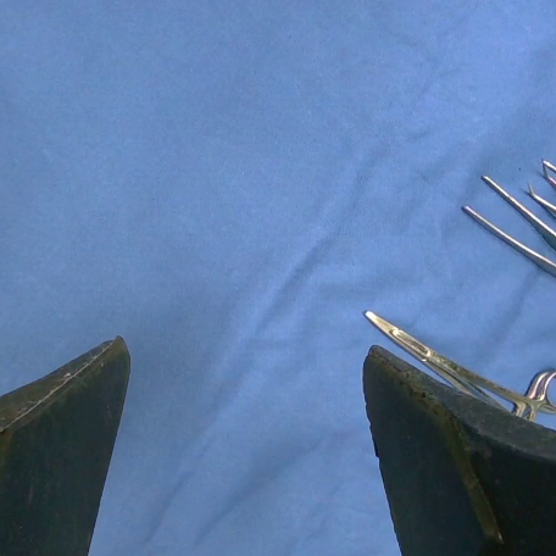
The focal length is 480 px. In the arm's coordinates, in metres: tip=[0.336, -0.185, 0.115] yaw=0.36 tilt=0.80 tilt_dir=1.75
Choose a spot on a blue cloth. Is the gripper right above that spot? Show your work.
Blue cloth: at (210, 179)
Going straight down, the gripper lands at: (212, 316)
Gap right in the image: about -0.001 m
Gap up in the image: about 0.068 m
Image right, in the arm's axes = (cos(yaw), sin(yaw)) = (cos(0.36), sin(0.36)) = (0.936, 0.352)
Image up, in the arm's axes = (-sin(yaw), cos(yaw)) = (-0.352, 0.936)
Move = gap right * image right + gap up * image up = -0.001 * (0.936, 0.352) + 0.068 * (-0.352, 0.936) = (-0.025, 0.063) m
Target = tip + move = (0.336, -0.185) + (-0.025, 0.063) = (0.311, -0.122) m
Length of the move = sqrt((-0.025)^2 + 0.063^2) = 0.068 m
Lined up (within 0.02 m)? 0.068 >= 0.02, so no
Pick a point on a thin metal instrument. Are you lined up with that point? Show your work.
Thin metal instrument: at (532, 402)
Going straight down, the gripper lands at: (212, 316)
Gap right in the image: about 0.184 m
Gap up in the image: about -0.053 m
Image right, in the arm's axes = (cos(yaw), sin(yaw)) = (cos(0.36), sin(0.36)) = (0.936, 0.352)
Image up, in the arm's axes = (-sin(yaw), cos(yaw)) = (-0.352, 0.936)
Move = gap right * image right + gap up * image up = 0.184 * (0.936, 0.352) + (-0.053) * (-0.352, 0.936) = (0.191, 0.015) m
Target = tip + move = (0.336, -0.185) + (0.191, 0.015) = (0.527, -0.170) m
Length of the move = sqrt(0.191^2 + 0.015^2) = 0.192 m
Lined up (within 0.02 m)? 0.192 >= 0.02, so no
